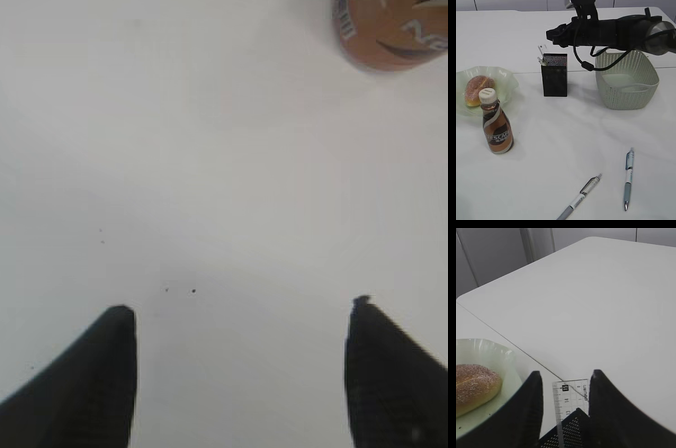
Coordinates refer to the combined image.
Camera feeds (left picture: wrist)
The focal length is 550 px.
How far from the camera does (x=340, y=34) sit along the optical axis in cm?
25.8

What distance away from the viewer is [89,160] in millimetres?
253

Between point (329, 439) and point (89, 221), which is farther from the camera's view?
point (329, 439)

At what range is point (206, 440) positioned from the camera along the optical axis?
27.3 centimetres

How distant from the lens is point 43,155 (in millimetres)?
249

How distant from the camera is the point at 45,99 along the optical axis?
0.248 metres

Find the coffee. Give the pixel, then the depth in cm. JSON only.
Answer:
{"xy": [434, 4], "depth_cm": 19.2}

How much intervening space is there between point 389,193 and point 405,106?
45mm

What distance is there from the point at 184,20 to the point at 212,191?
0.081 m

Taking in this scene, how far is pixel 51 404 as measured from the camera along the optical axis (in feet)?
0.268

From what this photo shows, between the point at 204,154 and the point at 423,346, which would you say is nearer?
the point at 204,154

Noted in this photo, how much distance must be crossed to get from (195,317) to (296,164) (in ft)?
0.292

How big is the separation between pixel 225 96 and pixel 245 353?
0.125 meters

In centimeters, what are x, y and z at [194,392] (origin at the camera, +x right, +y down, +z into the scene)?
(-1.4, 8.0, 27.0)

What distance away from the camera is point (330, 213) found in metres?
0.275

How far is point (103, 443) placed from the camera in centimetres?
9.6

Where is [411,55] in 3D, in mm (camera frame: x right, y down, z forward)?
(79, -71, 231)

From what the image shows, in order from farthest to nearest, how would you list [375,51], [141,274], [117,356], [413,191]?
1. [413,191]
2. [141,274]
3. [375,51]
4. [117,356]

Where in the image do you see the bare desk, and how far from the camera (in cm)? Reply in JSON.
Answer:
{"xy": [97, 116], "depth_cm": 25.2}
